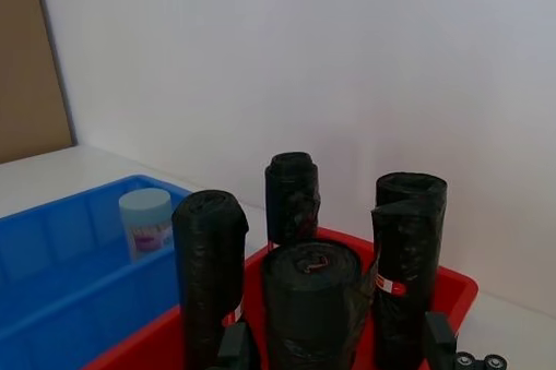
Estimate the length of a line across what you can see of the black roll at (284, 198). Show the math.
Physical size ≈ 4.1 cm
Endpoints: (265, 198), (319, 198)
Size in pixels = 319 - 265 = 54 px
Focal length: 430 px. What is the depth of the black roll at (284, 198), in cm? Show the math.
Distance = focal length × physical size / size in pixels = 430 × 4.1 / 54 = 32.6 cm
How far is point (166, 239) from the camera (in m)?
0.44
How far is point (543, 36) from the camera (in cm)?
34.6
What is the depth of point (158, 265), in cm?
36.9
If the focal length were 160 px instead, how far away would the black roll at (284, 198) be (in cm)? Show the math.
Distance = focal length × physical size / size in pixels = 160 × 4.1 / 54 = 12.1 cm
